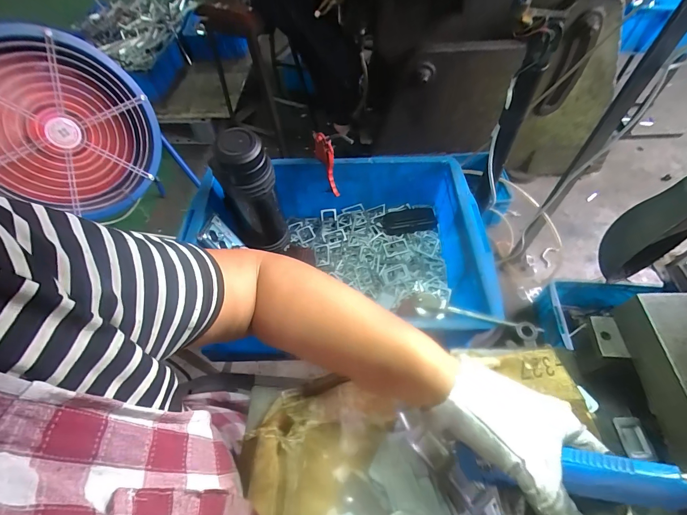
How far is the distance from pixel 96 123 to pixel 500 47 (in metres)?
1.265

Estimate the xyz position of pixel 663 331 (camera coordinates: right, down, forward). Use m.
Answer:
(0.272, 0.062, 0.284)

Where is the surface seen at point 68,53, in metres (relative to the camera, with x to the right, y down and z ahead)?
(-0.582, -0.431, 0.709)

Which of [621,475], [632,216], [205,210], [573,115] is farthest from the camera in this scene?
[573,115]

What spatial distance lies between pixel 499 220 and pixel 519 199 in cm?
15.5

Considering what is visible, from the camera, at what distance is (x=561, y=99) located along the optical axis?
1.352 m

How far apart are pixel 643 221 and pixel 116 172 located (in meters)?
1.115

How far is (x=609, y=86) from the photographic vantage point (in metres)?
1.329

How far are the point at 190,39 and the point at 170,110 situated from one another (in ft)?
1.040

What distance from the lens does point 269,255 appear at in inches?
13.27

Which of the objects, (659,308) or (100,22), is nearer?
(659,308)

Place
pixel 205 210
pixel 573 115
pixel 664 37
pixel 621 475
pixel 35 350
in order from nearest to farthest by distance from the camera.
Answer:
1. pixel 35 350
2. pixel 621 475
3. pixel 205 210
4. pixel 664 37
5. pixel 573 115

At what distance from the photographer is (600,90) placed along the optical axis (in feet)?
4.391

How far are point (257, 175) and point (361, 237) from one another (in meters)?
0.269

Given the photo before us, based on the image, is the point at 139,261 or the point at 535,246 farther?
the point at 535,246

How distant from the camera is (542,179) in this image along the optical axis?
1.616 metres

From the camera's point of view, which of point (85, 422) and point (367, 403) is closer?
point (85, 422)

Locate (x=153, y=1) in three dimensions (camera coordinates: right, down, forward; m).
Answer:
(-0.766, -1.033, 1.350)

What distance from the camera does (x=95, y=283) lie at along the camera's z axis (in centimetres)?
19.1

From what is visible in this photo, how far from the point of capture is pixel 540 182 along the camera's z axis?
1625 mm

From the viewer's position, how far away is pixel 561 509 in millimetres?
203

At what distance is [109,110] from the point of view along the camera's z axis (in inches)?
31.65

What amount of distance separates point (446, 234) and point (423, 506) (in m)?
0.500
